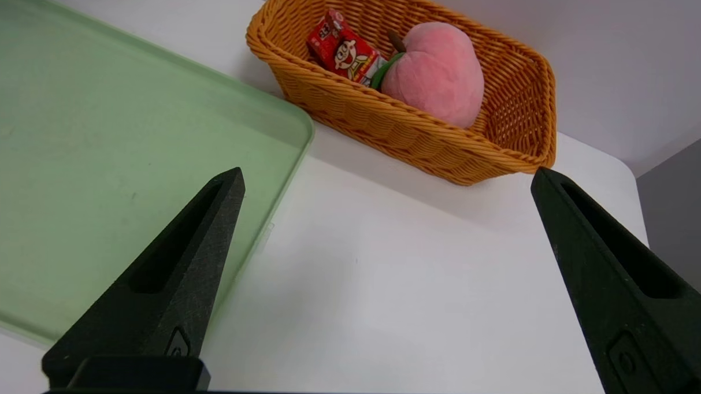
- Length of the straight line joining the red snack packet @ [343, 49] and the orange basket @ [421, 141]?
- ~12.8 centimeters
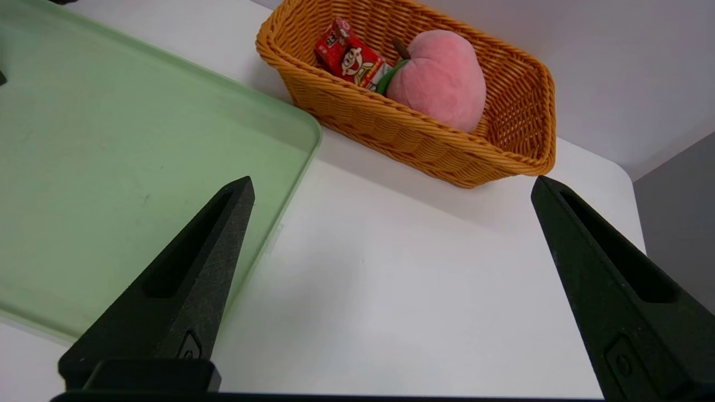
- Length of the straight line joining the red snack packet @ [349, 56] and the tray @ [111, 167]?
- ~24.7 centimeters
